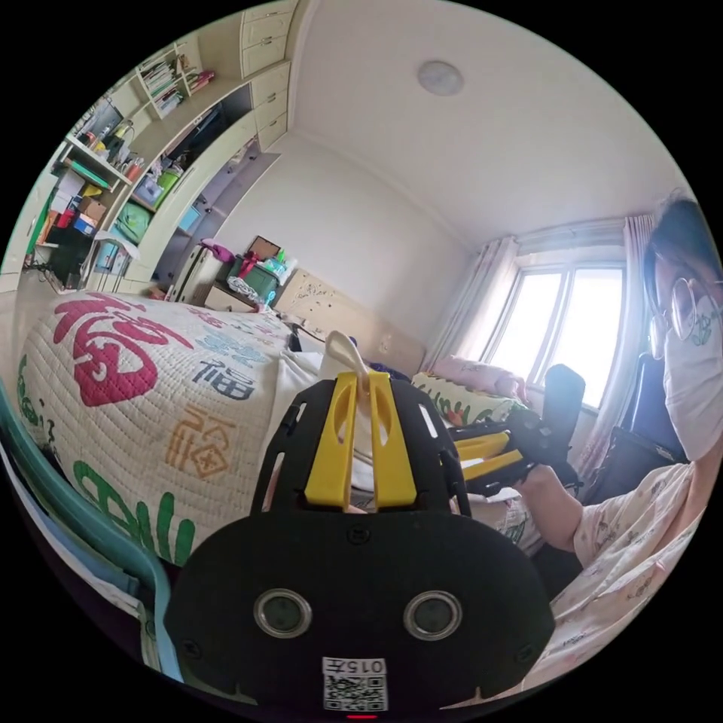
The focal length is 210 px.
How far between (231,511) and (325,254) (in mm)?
2874

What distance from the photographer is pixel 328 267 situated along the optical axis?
2552 millimetres

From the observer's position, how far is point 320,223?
2377 millimetres

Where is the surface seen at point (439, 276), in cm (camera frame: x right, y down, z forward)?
(115.6, -142.1, 301.6)

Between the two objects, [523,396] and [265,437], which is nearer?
[265,437]

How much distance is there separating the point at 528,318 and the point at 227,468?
2903 millimetres

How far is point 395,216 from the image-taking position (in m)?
2.618

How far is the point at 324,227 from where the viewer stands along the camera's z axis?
2.405 metres

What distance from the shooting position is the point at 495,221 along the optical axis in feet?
7.232

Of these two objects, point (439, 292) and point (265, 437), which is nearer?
point (265, 437)

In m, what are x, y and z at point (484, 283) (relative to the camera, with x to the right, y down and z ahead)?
(1.559, -1.090, 2.387)

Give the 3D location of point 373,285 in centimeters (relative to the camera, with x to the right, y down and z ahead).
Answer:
(11.3, -112.0, 276.9)

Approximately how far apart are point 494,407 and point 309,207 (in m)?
3.039

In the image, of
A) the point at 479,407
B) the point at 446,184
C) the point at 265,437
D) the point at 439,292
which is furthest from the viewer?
the point at 439,292

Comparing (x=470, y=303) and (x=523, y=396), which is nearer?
(x=523, y=396)

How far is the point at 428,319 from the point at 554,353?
6.161ft

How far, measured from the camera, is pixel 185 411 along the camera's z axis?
0.168 m

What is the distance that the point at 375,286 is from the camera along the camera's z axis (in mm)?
2780

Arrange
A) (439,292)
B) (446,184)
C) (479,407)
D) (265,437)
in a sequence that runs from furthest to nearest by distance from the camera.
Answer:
(439,292) → (446,184) → (479,407) → (265,437)

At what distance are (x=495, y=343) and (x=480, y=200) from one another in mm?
1936

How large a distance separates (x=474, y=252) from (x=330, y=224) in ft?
7.640

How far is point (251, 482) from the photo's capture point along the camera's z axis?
0.551 ft

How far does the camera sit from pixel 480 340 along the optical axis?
2.357m
